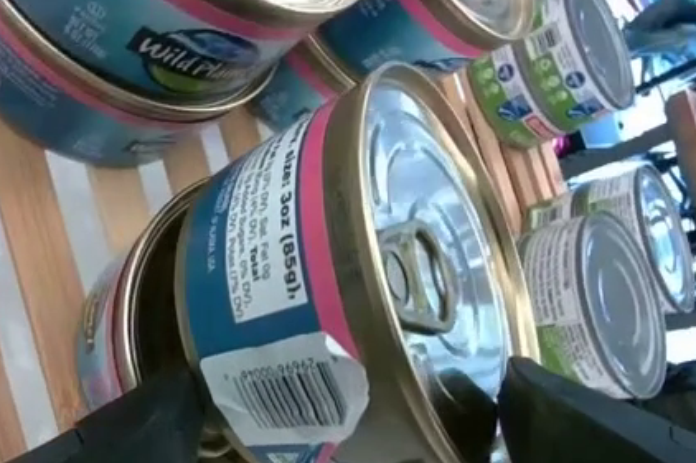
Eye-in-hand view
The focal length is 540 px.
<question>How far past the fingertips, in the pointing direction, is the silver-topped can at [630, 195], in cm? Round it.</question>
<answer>Around 18 centimeters forward.</answer>
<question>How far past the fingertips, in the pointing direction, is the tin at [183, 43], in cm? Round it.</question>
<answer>Around 2 centimeters forward.</answer>
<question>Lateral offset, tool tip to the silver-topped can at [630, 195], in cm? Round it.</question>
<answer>Best guess: 16 centimeters to the right.</answer>
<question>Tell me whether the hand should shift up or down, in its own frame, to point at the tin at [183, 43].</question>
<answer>It's up in the gripper's frame.</answer>
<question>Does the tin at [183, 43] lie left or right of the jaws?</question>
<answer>Left, no doubt.</answer>
